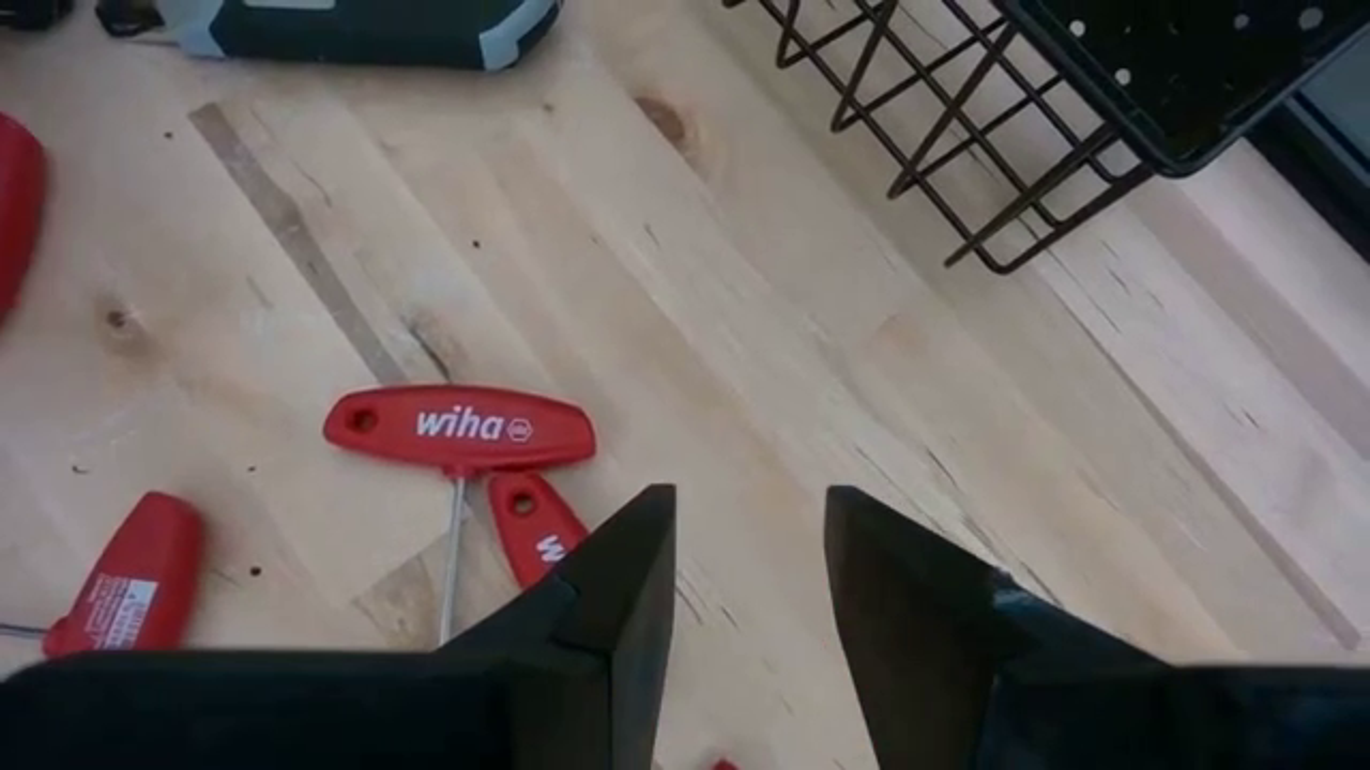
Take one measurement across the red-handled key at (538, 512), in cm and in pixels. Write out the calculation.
Real size ≈ 2.0 cm
Endpoints: (502, 539), (559, 497)
Size in pixels = √((559 − 502)² + (539 − 497)²) = 71 px
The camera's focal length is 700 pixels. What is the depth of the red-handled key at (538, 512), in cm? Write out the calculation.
Distance = focal length × real size ÷ size in pixels = 700 × 2.0 ÷ 71 = 19.7 cm
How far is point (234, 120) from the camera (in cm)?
23.0
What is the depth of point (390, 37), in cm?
22.9
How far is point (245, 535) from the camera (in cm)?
19.6
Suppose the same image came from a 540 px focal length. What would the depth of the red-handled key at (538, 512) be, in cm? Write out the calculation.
Distance = focal length × real size ÷ size in pixels = 540 × 2.0 ÷ 71 = 15.2 cm
